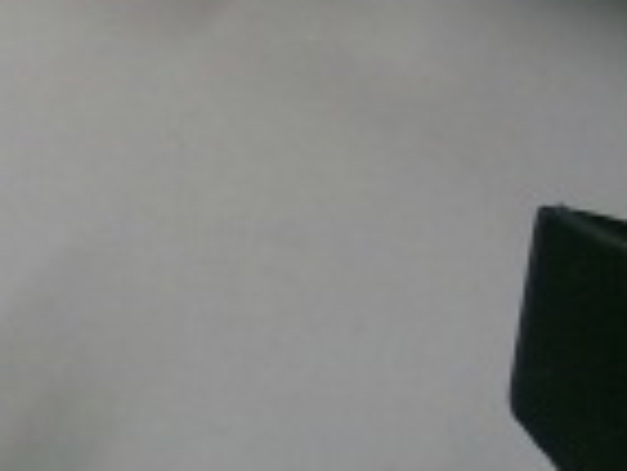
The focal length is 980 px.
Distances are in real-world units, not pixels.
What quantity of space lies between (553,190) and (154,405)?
0.408ft

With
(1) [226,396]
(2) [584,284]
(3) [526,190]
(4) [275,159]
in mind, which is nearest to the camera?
(2) [584,284]

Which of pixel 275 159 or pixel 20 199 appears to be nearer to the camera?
pixel 20 199

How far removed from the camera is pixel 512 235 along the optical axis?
23.8cm

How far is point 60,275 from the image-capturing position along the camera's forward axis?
0.178 metres

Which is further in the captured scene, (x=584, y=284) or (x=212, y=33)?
(x=212, y=33)

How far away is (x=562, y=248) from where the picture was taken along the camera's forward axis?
10.2cm

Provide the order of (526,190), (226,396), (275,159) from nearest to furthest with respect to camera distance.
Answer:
(226,396)
(275,159)
(526,190)

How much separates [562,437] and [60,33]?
6.00 inches

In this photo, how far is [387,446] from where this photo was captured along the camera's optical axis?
0.620 feet

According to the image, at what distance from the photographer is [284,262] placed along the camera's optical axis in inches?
8.02

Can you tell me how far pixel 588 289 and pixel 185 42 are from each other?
151 millimetres

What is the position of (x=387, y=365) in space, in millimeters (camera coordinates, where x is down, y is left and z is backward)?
(26, -14, -200)

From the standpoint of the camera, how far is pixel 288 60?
0.241m

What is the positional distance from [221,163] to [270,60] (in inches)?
1.52

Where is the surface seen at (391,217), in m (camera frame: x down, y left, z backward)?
(-0.004, -0.016, -0.224)

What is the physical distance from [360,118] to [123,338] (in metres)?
0.091

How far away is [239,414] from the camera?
0.584 feet

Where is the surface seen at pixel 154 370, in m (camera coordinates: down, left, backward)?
(0.025, 0.029, -0.175)

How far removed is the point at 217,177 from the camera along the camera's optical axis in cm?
20.9

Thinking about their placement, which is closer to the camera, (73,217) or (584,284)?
(584,284)

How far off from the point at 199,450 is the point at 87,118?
0.076m

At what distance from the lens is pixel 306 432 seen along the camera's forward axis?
0.599 ft
